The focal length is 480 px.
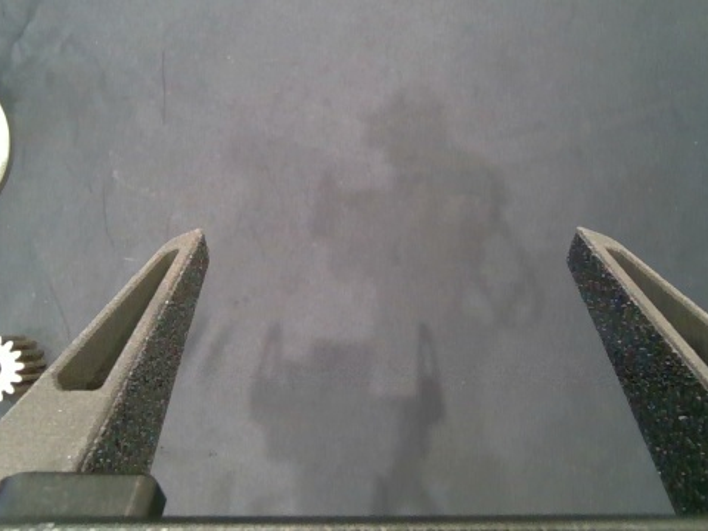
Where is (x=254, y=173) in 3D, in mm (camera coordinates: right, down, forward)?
(-72, -67, 344)

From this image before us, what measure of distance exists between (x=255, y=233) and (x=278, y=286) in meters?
0.04

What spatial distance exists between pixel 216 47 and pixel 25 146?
0.510 ft

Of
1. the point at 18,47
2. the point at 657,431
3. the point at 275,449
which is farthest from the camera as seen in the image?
the point at 18,47

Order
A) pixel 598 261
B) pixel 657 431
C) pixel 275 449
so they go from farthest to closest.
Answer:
pixel 275 449, pixel 598 261, pixel 657 431

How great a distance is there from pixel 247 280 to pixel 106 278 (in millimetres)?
97

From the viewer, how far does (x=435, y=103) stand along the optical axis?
359mm

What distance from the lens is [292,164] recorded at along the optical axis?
347 mm

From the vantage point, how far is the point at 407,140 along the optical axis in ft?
1.16

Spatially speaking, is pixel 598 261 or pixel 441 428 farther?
pixel 441 428

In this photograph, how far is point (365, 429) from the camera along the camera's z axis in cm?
32.5

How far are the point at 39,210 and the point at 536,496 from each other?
1.306 ft

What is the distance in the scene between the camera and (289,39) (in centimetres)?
36.0

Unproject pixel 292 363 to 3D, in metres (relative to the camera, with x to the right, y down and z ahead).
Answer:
(-0.042, 0.067, 0.328)

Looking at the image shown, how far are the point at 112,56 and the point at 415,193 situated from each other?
0.809 ft

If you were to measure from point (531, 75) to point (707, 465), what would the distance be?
1.139ft

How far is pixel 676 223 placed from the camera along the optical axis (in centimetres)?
35.6

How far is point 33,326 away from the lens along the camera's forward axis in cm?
32.2

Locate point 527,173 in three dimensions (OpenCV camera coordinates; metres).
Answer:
(0.128, -0.068, 0.355)

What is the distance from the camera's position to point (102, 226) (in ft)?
1.09

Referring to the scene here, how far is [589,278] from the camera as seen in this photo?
0.12m

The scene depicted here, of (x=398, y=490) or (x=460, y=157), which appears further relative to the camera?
(x=460, y=157)

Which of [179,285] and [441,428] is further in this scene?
[441,428]
